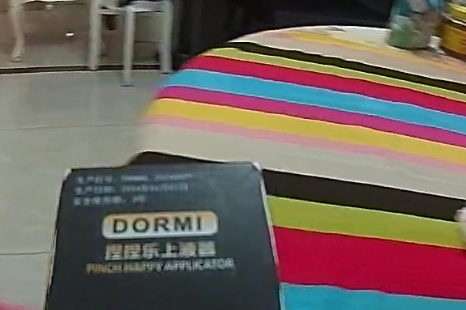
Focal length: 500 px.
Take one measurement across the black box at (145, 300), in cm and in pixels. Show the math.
Actual size ≈ 4.1 cm
Opposite edges: (46, 302), (281, 299)
Size in the image = sqrt((281 - 46)^2 + (302 - 299)^2) = 235 px
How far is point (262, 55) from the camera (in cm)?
76.5
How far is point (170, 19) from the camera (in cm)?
250.5
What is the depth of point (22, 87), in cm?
245.9
